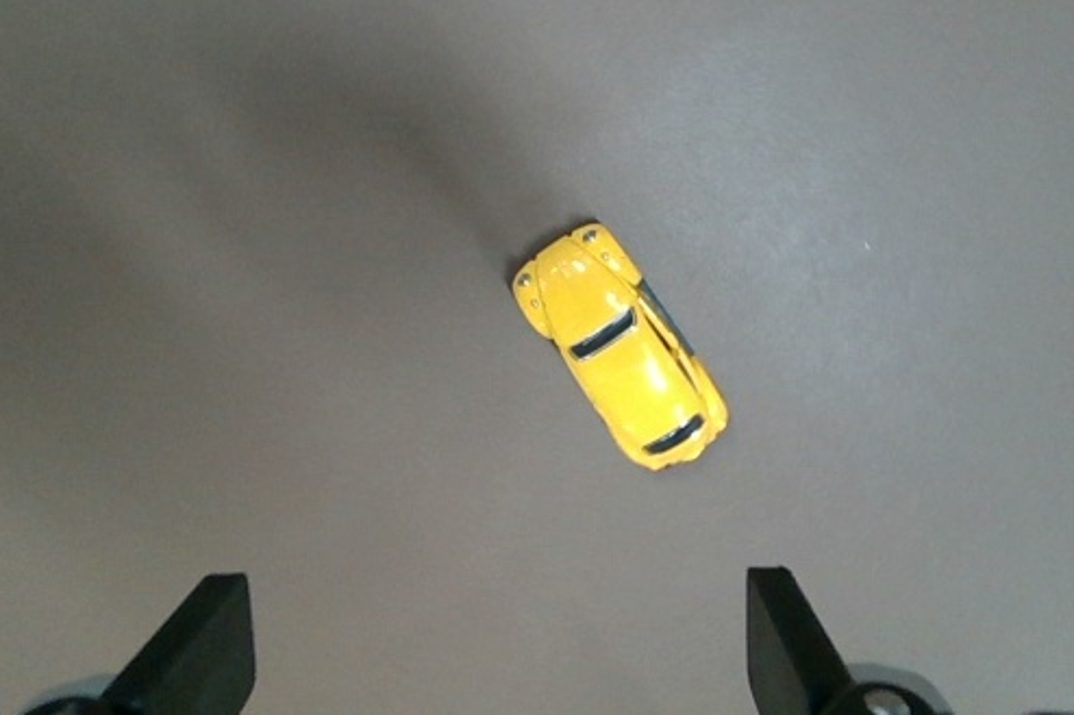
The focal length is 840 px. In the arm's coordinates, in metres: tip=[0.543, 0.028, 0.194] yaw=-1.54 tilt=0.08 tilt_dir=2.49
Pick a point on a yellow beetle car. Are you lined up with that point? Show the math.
Yellow beetle car: pixel (583, 294)
Going straight down, the gripper lands at: (548, 344)
Error right in the image ≈ 0.015 m
Error up in the image ≈ 0.028 m
Image right, in the arm's axes = (cos(yaw), sin(yaw)) = (cos(-1.54), sin(-1.54)) = (0.031, -1.000)
Image up, in the arm's axes = (-sin(yaw), cos(yaw)) = (1.000, 0.031)
Move = error right × image right + error up × image up = 0.015 × (0.031, -1.000) + 0.028 × (1.000, 0.031) = (0.028, -0.014) m
New position = tip + move = (0.543, 0.028) + (0.028, -0.014) = (0.571, 0.014) m
Length of the move = √(0.028² + (-0.014)²) = 0.031 m
Lined up (within 0.02 m)? 0.031 ≥ 0.02, so no
